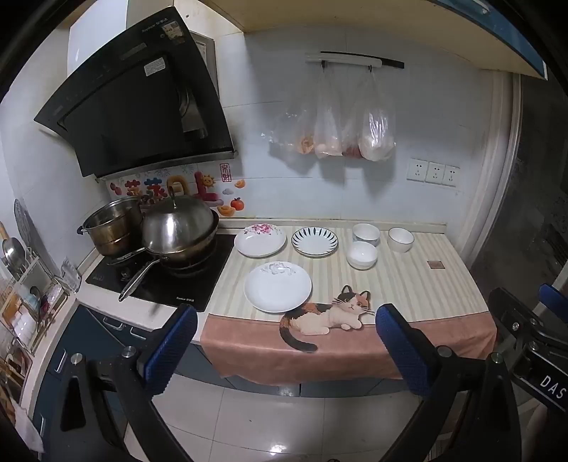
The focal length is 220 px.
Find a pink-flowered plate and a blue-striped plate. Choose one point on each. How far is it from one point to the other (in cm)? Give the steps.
Pink-flowered plate: at (260, 240), depth ≈ 87.3 cm
Blue-striped plate: at (314, 242), depth ≈ 85.2 cm
Difference across the image ≈ 21.6 cm
Depth difference = 87.3 - 85.2 = 2.1 cm
Total distance = sqrt(difference across the image^2 + depth difference^2) = sqrt(21.6^2 + 2.1^2) = 21.7 cm
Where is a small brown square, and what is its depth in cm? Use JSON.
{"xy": [435, 265], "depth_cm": 71.1}
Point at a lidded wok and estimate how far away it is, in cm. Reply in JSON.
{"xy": [179, 231], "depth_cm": 61.3}
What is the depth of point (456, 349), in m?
0.461
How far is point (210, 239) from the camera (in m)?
0.694
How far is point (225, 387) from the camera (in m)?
0.961
